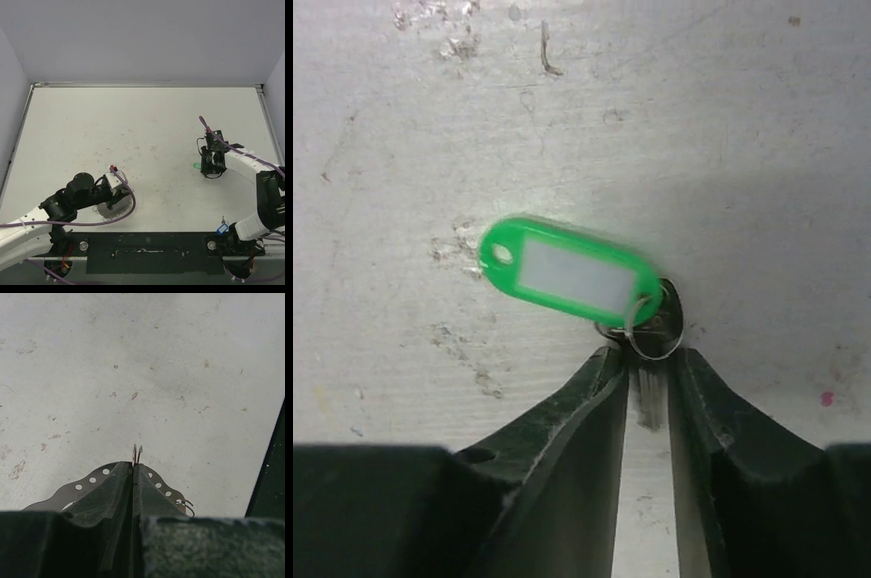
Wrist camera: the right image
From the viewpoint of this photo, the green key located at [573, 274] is 13.9 centimeters away.
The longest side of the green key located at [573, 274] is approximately 4.9 centimeters.
